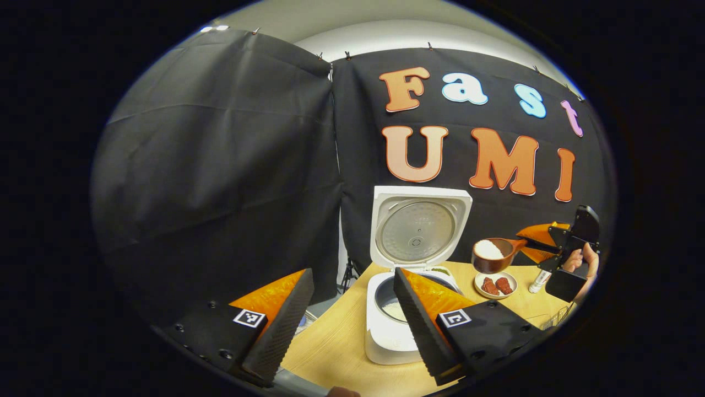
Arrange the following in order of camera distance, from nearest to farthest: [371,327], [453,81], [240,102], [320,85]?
1. [371,327]
2. [240,102]
3. [453,81]
4. [320,85]

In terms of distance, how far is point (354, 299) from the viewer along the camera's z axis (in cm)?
49.9

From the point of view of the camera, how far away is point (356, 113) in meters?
0.959

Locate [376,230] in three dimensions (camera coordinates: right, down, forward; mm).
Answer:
(56, 80, 411)

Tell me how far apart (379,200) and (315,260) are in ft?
2.463

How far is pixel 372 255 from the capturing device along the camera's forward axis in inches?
17.83

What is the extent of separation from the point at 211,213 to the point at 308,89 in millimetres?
871

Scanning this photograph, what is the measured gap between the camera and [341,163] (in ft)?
3.541

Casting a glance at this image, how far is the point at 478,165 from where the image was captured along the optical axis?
25.79 inches

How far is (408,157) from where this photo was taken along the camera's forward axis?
856 mm

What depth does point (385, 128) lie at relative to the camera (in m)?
0.890

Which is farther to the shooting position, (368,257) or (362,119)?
(368,257)

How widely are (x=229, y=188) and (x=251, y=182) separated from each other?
95 millimetres

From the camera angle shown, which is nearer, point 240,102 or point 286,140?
point 240,102

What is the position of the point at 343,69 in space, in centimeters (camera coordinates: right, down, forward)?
(-6.4, -105.4, 91.3)

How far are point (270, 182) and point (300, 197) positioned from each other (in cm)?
19.1

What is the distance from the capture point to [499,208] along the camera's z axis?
0.628m
